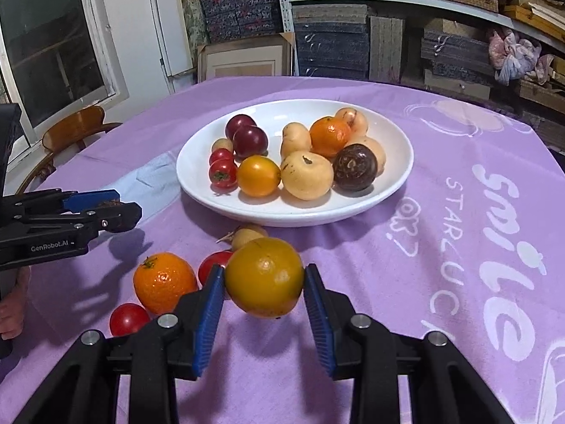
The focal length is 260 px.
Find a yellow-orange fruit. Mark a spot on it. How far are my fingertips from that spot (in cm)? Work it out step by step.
Where the fingertips would meet: pixel (265, 279), depth: about 12.9 cm
Yellow-orange fruit: pixel (264, 277), depth: about 10.7 cm
Ahead = object depth - fingertip depth = 10.7 - 12.9 = -2.2 cm
Right of the fingertips: about -0.1 cm
Down from the fingertips: about -0.7 cm
Distance = sqrt(ahead^2 + right^2 + down^2) = sqrt((-2.2)^2 + (-0.1)^2 + (-0.7)^2) = 2.3 cm
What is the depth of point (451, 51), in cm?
80.3
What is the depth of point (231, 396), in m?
0.126
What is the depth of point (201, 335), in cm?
7.2
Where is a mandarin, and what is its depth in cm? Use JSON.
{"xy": [165, 283], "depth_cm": 15.8}
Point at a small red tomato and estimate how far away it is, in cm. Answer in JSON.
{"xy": [129, 319], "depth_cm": 14.7}
